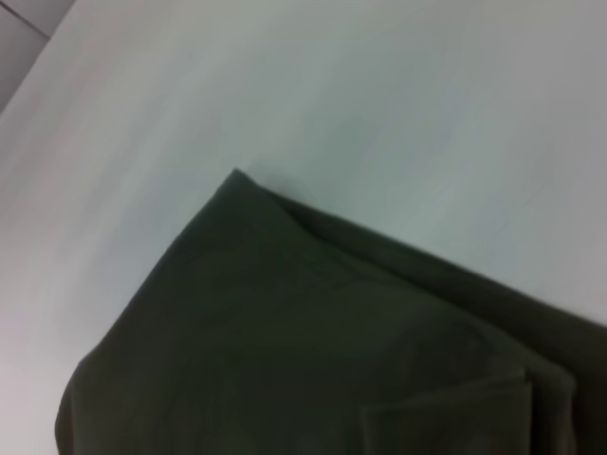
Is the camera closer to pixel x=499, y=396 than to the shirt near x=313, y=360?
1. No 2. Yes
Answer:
2
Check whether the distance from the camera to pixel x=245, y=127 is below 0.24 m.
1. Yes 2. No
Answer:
2
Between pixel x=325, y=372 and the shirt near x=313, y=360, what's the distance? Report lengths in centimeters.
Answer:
0.9 cm
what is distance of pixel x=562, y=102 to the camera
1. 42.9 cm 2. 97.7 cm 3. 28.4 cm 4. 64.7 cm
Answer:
3
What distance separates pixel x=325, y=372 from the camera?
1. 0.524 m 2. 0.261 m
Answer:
2
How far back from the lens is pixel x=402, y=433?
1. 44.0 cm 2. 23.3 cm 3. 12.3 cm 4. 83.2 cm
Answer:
2
